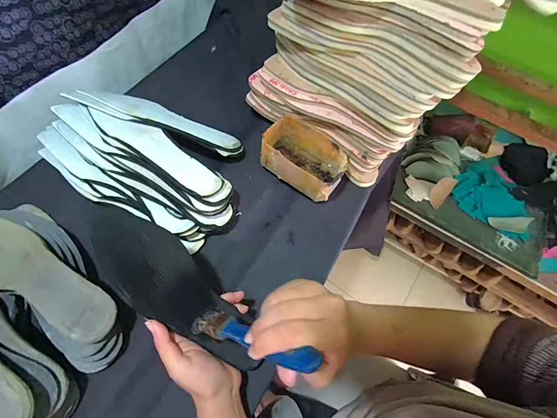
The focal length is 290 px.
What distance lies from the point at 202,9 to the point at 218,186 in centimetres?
71.4

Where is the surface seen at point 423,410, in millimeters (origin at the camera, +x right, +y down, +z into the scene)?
(110, 155, 227)

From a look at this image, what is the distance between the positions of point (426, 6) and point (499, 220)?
0.669 meters

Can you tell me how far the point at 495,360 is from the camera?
309mm

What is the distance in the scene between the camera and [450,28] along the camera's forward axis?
32.9 centimetres

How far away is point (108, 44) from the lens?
674mm

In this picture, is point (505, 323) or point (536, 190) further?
point (536, 190)

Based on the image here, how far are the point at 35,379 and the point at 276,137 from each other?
419 millimetres

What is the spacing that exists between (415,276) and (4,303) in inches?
56.65

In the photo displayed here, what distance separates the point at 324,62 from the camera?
0.406m

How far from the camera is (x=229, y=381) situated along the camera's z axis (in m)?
0.296

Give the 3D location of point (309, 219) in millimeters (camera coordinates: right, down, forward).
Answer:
(46, 16, 452)

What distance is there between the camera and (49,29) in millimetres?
535

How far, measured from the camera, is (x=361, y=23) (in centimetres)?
35.8

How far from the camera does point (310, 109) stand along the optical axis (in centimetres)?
45.3

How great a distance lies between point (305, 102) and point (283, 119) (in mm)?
41

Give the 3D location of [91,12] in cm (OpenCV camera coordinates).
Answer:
(-37.7, -39.1, 57.9)

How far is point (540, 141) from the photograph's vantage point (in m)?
0.639

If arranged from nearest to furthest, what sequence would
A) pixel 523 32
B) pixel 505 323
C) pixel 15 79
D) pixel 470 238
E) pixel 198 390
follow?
pixel 198 390 → pixel 505 323 → pixel 15 79 → pixel 470 238 → pixel 523 32

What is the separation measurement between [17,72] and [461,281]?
1.438m

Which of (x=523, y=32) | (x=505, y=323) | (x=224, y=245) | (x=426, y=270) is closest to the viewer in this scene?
(x=505, y=323)

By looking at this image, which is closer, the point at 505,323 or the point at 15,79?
the point at 505,323

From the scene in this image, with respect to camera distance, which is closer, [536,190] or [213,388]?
[213,388]
